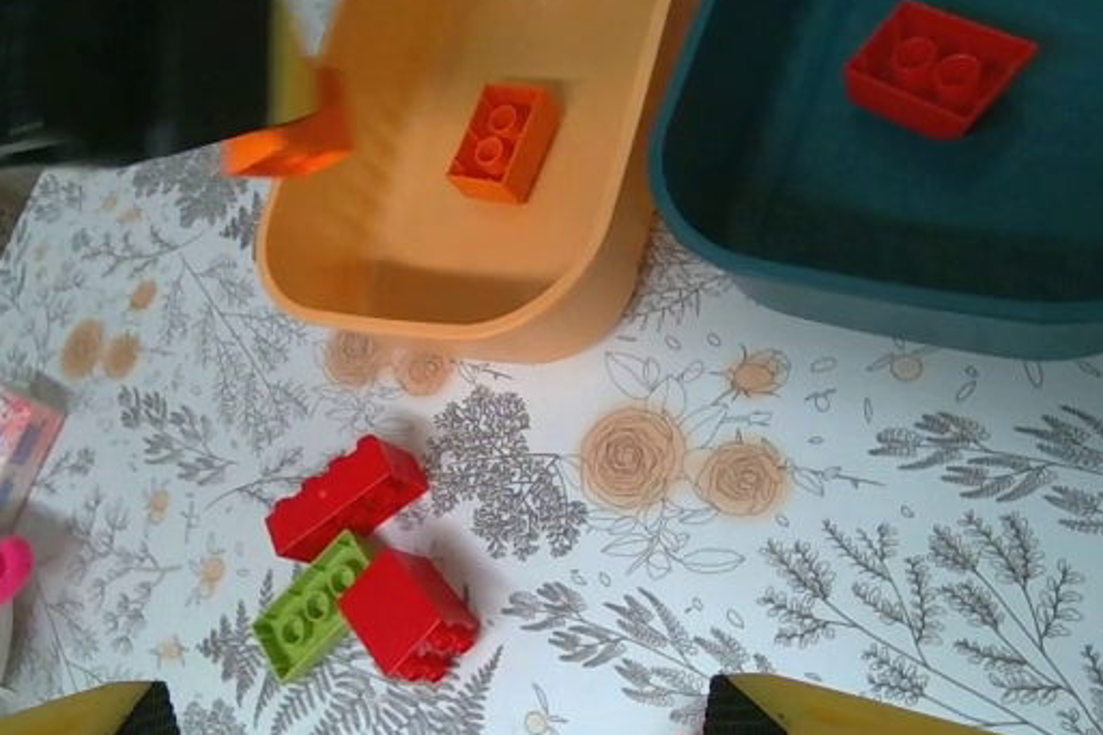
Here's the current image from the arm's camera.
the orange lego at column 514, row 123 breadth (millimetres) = 38
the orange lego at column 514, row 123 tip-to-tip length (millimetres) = 53
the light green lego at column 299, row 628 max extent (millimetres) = 62
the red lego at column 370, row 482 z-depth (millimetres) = 338
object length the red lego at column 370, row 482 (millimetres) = 69
